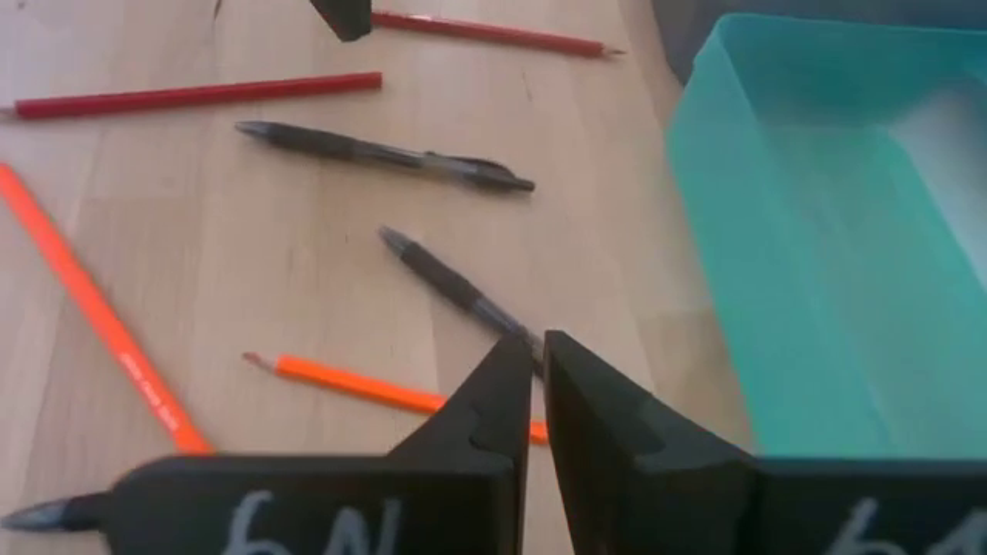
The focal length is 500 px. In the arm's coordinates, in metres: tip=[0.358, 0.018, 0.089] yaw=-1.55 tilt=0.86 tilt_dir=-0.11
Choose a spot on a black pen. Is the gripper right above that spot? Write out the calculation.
Black pen: pixel (478, 171)
Going straight down, the gripper lands at: (482, 442)
Error right in the image ≈ -0.004 m
Error up in the image ≈ 0.126 m
Image right, in the arm's axes = (cos(yaw), sin(yaw)) = (cos(-1.55), sin(-1.55)) = (0.021, -1.000)
Image up, in the arm's axes = (-sin(yaw), cos(yaw)) = (1.000, 0.021)
Move = error right × image right + error up × image up = -0.004 × (0.021, -1.000) + 0.126 × (1.000, 0.021) = (0.126, 0.007) m
Goal = tip + move = (0.358, 0.018) + (0.126, 0.007) = (0.484, 0.025) m
Distance to move = √(0.126² + 0.007²) = 0.126 m
Lined up (within 0.02 m)? 0.126 ≥ 0.02, so no
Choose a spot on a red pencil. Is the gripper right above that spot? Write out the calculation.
Red pencil: pixel (90, 105)
Going straight down, the gripper lands at: (482, 442)
Error right in the image ≈ -0.184 m
Error up in the image ≈ 0.141 m
Image right, in the arm's axes = (cos(yaw), sin(yaw)) = (cos(-1.55), sin(-1.55)) = (0.021, -1.000)
Image up, in the arm's axes = (-sin(yaw), cos(yaw)) = (1.000, 0.021)
Move = error right × image right + error up × image up = -0.184 × (0.021, -1.000) + 0.141 × (1.000, 0.021) = (0.137, 0.187) m
Goal = tip + move = (0.358, 0.018) + (0.137, 0.187) = (0.495, 0.205) m
Distance to move = √(0.137² + 0.187²) = 0.232 m
Lined up (within 0.02 m)? 0.232 ≥ 0.02, so no
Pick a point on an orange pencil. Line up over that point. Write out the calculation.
Orange pencil: pixel (25, 208)
Going straight down, the gripper lands at: (482, 442)
Error right in the image ≈ -0.191 m
Error up in the image ≈ 0.085 m
Image right, in the arm's axes = (cos(yaw), sin(yaw)) = (cos(-1.55), sin(-1.55)) = (0.021, -1.000)
Image up, in the arm's axes = (-sin(yaw), cos(yaw)) = (1.000, 0.021)
Move = error right × image right + error up × image up = -0.191 × (0.021, -1.000) + 0.085 × (1.000, 0.021) = (0.081, 0.193) m
Goal = tip + move = (0.358, 0.018) + (0.081, 0.193) = (0.439, 0.211) m
Distance to move = √(0.081² + 0.193²) = 0.209 m
Lined up before moving (within 0.02 m)? 0.209 ≥ 0.02, so no
